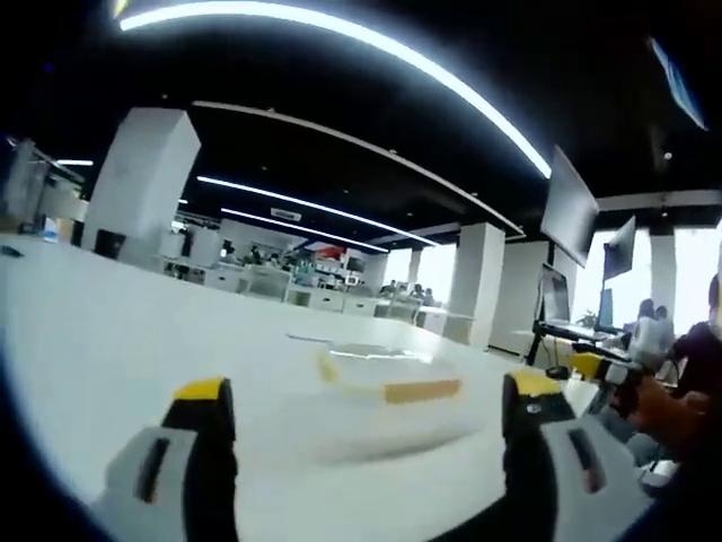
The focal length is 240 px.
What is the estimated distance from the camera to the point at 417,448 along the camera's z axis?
0.214 metres

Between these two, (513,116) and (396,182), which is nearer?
(513,116)

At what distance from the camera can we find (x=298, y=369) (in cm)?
39.6

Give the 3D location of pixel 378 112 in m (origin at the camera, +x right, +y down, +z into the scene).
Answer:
(0.148, -1.830, 2.316)

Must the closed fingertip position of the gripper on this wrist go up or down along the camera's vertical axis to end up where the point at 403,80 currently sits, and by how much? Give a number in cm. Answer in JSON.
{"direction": "up", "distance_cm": 192.5}

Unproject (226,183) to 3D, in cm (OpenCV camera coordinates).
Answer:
(-304.5, -189.8, 429.8)

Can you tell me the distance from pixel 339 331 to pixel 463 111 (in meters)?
2.522

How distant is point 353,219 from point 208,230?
3.644 m

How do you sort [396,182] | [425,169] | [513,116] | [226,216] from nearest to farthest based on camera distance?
1. [513,116]
2. [425,169]
3. [396,182]
4. [226,216]

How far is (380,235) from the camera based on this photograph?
5.746 m

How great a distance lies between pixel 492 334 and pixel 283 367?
5.303 meters

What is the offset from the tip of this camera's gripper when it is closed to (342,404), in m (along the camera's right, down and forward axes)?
(-0.031, 0.143, 0.179)

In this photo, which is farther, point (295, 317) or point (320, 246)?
point (320, 246)

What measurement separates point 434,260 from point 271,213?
4087 mm

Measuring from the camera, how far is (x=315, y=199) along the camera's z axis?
5.001 m

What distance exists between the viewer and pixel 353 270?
16.798 feet

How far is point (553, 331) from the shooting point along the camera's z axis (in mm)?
653

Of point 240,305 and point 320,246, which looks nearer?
point 240,305

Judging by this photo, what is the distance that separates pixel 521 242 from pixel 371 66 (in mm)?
4660

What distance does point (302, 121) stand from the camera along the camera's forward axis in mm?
2407

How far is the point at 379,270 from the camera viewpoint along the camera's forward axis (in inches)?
224.72

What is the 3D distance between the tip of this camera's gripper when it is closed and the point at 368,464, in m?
0.151

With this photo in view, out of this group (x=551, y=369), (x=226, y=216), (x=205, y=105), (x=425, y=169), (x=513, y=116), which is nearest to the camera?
(x=551, y=369)

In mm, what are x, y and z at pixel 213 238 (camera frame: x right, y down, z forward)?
(-1664, -347, 2209)

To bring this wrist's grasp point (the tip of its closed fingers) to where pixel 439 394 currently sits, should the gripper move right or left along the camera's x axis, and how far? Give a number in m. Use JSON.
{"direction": "right", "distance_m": 0.093}

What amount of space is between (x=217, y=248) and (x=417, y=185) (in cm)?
320.0

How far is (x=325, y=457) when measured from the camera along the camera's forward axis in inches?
7.01
